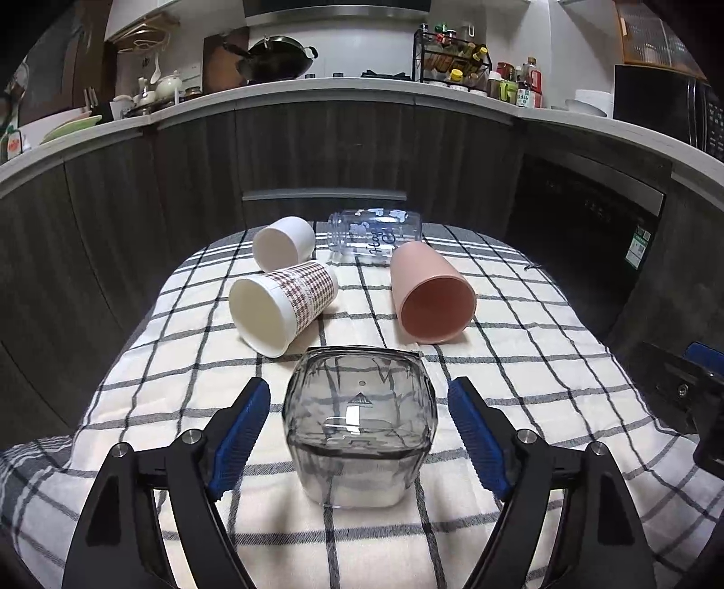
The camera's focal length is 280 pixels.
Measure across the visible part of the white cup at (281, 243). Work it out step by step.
Actual span: about 8.4 cm
Endpoints: (252, 252), (314, 234)
Span in pixels = sqrt((314 - 252)^2 + (252 - 234)^2) = 65 px
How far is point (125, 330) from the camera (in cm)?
73.6
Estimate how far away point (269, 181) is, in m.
0.873
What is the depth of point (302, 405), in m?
0.104
